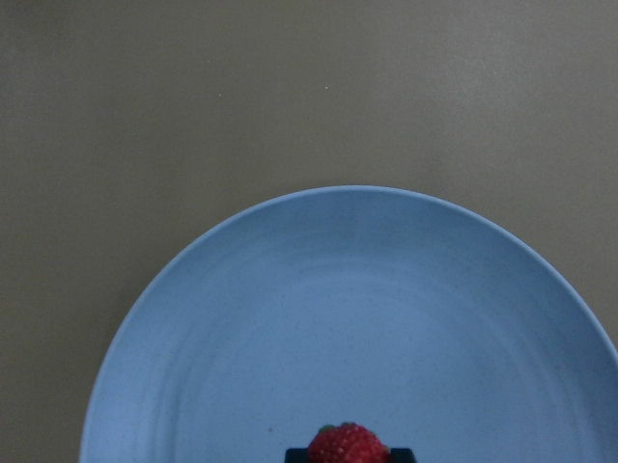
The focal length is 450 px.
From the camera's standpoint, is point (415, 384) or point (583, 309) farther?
point (415, 384)

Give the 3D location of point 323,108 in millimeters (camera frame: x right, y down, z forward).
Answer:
(7, -67, 247)

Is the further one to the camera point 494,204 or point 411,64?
point 411,64

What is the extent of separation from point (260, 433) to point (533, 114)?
213mm

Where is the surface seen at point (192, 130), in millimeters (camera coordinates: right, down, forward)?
(-65, -55, 249)

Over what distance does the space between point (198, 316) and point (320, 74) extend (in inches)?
5.81

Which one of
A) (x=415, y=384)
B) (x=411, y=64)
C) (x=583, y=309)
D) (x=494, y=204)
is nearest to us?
(x=583, y=309)

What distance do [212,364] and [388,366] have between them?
8.2 centimetres

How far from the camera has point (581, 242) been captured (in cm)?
21.9

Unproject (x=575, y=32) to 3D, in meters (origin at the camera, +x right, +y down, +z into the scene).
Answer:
(0.149, -0.111, 0.249)

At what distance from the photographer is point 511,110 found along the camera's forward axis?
239mm

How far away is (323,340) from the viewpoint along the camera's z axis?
8.35 inches

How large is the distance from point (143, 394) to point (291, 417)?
0.07m

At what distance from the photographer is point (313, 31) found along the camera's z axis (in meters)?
0.26

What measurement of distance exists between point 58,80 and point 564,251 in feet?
0.96

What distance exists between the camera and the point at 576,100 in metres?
0.24

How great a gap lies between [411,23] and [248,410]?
0.23 meters

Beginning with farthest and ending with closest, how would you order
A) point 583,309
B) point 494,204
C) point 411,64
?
point 411,64, point 494,204, point 583,309

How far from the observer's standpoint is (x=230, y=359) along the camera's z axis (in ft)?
0.70

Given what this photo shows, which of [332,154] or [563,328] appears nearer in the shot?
[563,328]

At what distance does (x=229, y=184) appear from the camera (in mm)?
239

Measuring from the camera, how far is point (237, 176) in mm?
240

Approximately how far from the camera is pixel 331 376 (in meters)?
0.21
